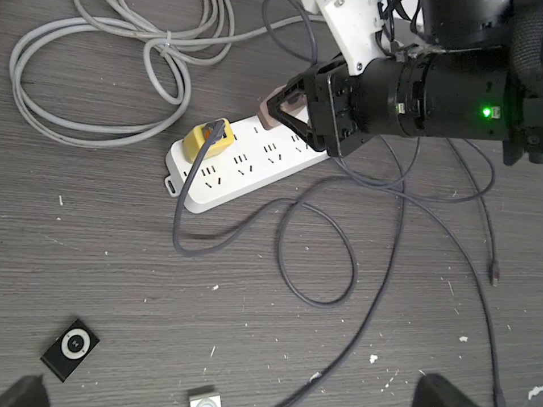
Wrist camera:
(1) What's the depth of the spot at pixel 191,169 in this frame? Tell me briefly.
Solution: 35.7 centimeters from the camera.
(2) For the spot at pixel 183,323 and the spot at pixel 210,49, which is farther from the camera? Answer in a sentence.
Solution: The spot at pixel 210,49 is deeper.
(3) From the camera's point of view, is the spot at pixel 534,253 or the spot at pixel 523,106 farther away? Answer in a sentence.
Solution: The spot at pixel 534,253 lies farther out.
